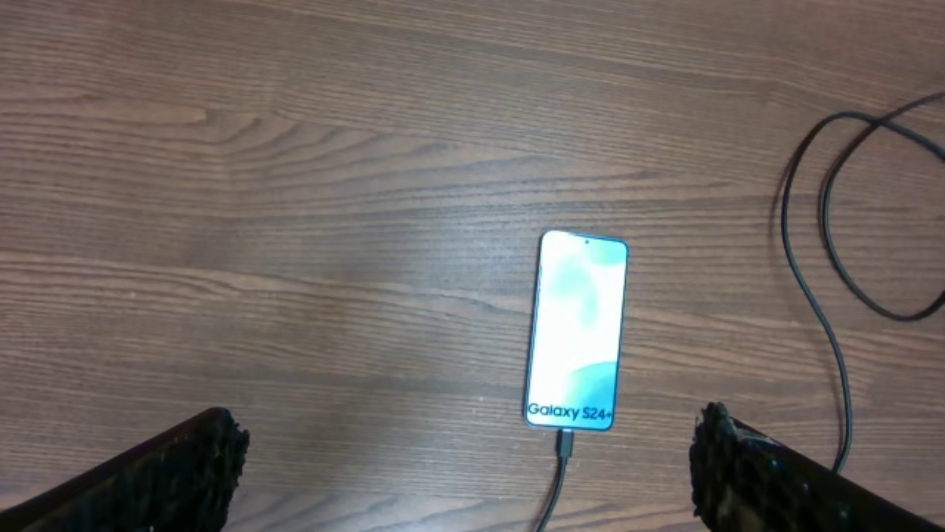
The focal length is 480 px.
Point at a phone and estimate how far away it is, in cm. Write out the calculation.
Position in the image: (582, 259)
Edges: (567, 427), (586, 236)
Size in pixels = √((586 - 567)² + (427 - 236)²) = 192 px
Actual size ≈ 15.8 cm
Distance from the camera = focal length × actual size / size in pixels = 480 × 15.8 / 192 = 39.5 cm
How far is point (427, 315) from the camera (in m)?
0.387
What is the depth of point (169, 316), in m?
0.359
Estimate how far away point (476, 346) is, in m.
0.392
